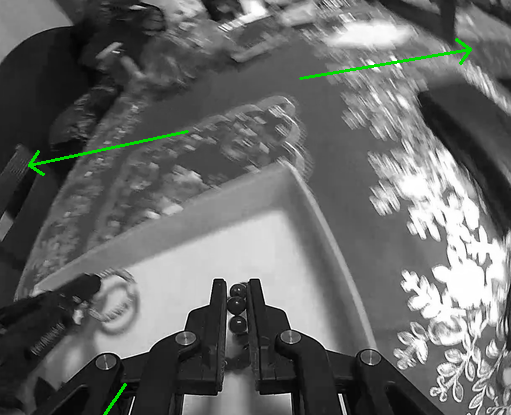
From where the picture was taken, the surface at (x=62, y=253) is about 30.9 cm away.
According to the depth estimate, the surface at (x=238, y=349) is 14.1 cm from the camera.
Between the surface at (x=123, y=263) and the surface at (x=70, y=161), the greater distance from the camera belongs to the surface at (x=70, y=161).
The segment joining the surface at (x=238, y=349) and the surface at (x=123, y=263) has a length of 14.7 cm.
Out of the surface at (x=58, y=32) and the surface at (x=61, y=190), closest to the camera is the surface at (x=61, y=190).
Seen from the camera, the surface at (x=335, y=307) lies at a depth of 13.9 cm.
